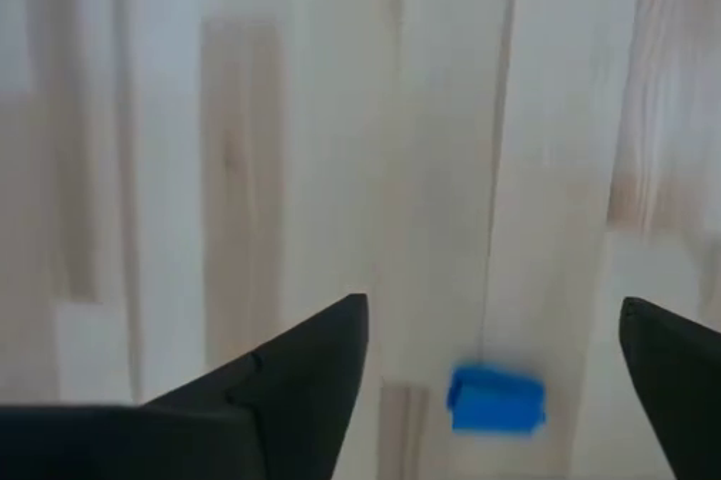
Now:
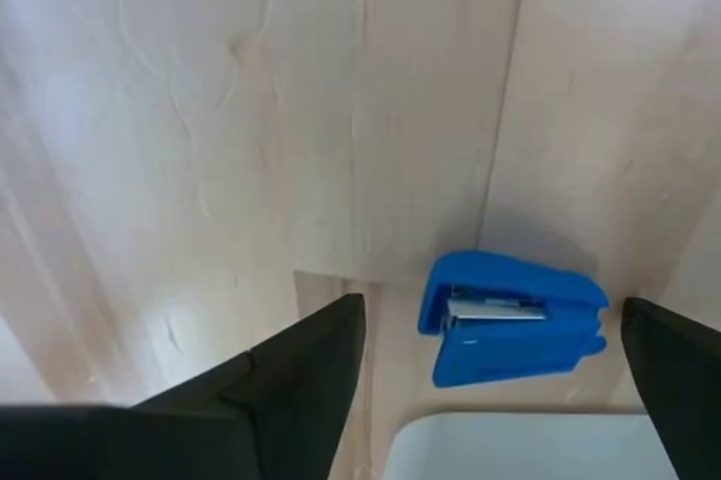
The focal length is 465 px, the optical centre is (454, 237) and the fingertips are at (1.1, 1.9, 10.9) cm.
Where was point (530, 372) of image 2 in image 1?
[505, 432]
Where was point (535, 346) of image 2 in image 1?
[507, 411]
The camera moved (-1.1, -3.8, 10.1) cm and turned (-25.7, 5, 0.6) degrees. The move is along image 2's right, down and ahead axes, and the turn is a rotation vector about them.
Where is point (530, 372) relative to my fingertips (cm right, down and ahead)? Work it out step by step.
Match in image 1: (505, 432)
Lens distortion: small
Without the rotation = (505, 432) rotated by (25.7, -5, -0.6) degrees = (462, 212)
Disparity in y = 212 − 372 = -160 px
Pixels from centre = 212 − 237 = -25 px
Depth = (focal length × move down − pixels from centre × move ahead) / disparity = (465 × (-3.8) − (-25) × 10.1) / (-160) = (-1767 − (-252.5)) / (-160) = -1514.5 / (-160) = 9.5 cm
Right of the camera = (x − centre x) × depth / focal length = (530 − 454) × 9.5 / 465 = 1.6 cm
Down from the camera = (y − centre y) × depth / focal length = (372 − 237) × 9.5 / 465 = 2.8 cm
Offset = (right, down, depth) − fingertips = (1.6, 2.8, 9.5) − (1.1, 1.9, 10.9) = (0.5, 0.9, -1.4) cm
Between the fingers? yes
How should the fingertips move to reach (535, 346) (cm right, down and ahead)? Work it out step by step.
Match in image 1: (507, 411)
Lens distortion: small
Without the rotation = (507, 411) rotated by (25.7, -5, -0.6) degrees = (464, 194)
Disparity in y = 194 − 346 = -152 px
Pixels from centre = 194 − 237 = -43 px
Depth = (focal length × move down − pixels from centre × move ahead) / disparity = (465 × (-3.8) − (-43) × 10.1) / (-152) = (-1767 − (-434.3)) / (-152) = -1332.7 / (-152) = 8.8 cm
Right of the camera = (x − centre x) × depth / focal length = (535 − 454) × 8.8 / 465 = 1.5 cm
Down from the camera = (y − centre y) × depth / focal length = (346 − 237) × 8.8 / 465 = 2.1 cm
Offset = (right, down, depth) − fingertips = (1.5, 2.1, 8.8) − (1.1, 1.9, 10.9) = (0.4, 0.2, -2.1) cm
Between the fingers? yes
